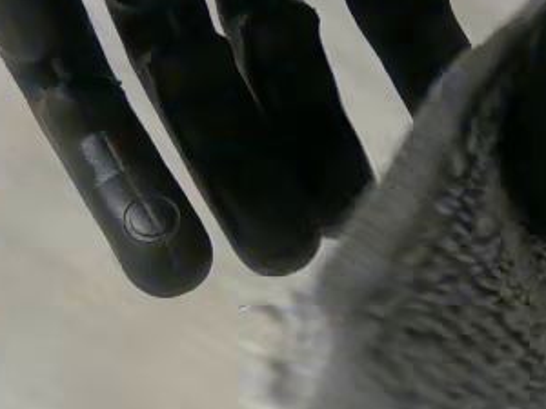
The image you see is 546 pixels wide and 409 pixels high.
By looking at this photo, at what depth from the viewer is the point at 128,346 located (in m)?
0.56

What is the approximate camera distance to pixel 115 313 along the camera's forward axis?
22.15 inches

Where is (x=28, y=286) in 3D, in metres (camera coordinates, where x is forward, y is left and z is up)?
(0.558, 0.183, -0.063)

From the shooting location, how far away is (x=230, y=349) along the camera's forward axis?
1.869ft

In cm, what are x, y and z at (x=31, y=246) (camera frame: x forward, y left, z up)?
(55.8, 17.9, -3.3)

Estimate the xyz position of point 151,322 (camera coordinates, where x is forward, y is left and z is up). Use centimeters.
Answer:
(56.5, 9.3, -9.3)

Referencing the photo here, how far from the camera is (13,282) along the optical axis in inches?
21.93

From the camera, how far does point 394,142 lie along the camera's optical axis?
0.59 m

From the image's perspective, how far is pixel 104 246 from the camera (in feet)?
1.85

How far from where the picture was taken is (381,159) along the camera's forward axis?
58.5cm

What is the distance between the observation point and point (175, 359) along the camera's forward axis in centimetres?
56.6

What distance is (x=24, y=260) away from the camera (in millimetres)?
558
